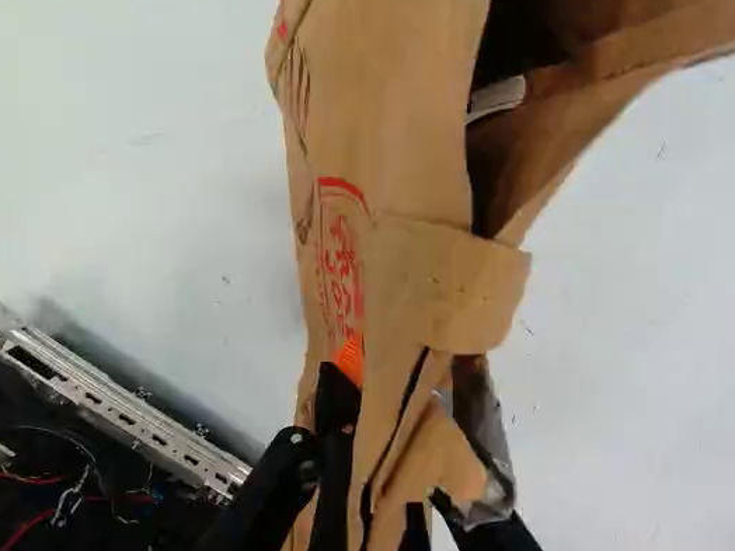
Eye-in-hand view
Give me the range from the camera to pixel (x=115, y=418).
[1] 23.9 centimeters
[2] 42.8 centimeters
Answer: [2]
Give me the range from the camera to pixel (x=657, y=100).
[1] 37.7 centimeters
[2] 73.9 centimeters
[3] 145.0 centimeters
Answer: [1]
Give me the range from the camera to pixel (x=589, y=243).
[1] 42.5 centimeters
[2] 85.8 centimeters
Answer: [1]
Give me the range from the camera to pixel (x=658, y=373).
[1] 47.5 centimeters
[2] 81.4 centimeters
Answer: [1]
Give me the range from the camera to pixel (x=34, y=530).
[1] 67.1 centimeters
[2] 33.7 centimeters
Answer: [2]
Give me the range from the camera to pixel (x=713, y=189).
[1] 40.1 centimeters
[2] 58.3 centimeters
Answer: [1]
